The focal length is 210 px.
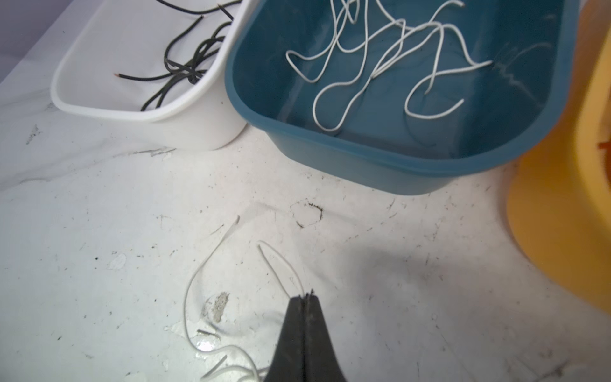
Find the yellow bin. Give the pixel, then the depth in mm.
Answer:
(555, 215), 87 mm

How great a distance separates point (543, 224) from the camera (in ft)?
0.314

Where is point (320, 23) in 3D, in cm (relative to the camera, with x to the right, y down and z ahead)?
(1.8, -14.5, 20.6)

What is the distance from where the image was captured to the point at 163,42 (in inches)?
9.86

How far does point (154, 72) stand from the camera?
24.3 cm

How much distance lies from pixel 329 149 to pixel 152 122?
11.9cm

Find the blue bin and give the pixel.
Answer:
(380, 171)

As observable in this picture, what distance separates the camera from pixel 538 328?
0.360 ft

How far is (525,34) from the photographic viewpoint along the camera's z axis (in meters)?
0.118

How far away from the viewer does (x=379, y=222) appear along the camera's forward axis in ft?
0.472

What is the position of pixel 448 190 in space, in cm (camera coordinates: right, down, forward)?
(9.7, 0.3, 14.1)

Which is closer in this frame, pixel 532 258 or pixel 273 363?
pixel 273 363

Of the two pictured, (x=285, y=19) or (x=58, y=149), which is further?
(x=58, y=149)

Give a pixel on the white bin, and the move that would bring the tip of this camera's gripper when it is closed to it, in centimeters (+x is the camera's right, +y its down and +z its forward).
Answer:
(198,129), offset (-7.5, -8.9, 6.4)

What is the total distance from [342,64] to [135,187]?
0.220m

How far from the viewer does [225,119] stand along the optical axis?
0.541ft

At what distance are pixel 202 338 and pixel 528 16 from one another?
27.1 centimetres

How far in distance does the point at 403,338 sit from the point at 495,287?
5.8 cm

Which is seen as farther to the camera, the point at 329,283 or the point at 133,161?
the point at 133,161

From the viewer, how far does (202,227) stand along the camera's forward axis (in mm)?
172

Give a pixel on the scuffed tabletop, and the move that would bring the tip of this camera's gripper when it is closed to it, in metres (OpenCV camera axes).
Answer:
[99, 264], offset (-0.171, 0.013, 0.087)

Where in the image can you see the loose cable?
(185,304)
